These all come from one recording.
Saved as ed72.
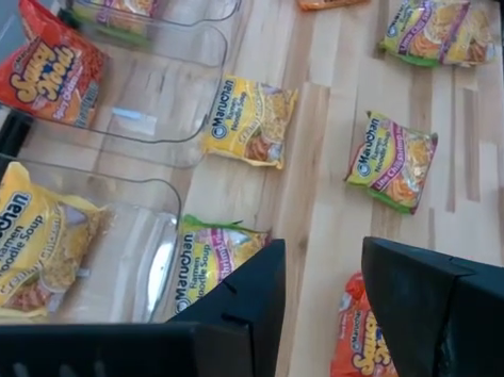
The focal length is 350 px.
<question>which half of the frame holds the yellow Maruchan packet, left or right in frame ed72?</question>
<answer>left</answer>
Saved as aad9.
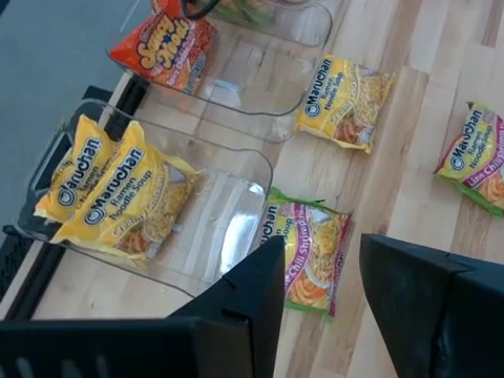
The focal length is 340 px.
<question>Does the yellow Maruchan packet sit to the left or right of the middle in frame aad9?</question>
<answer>left</answer>
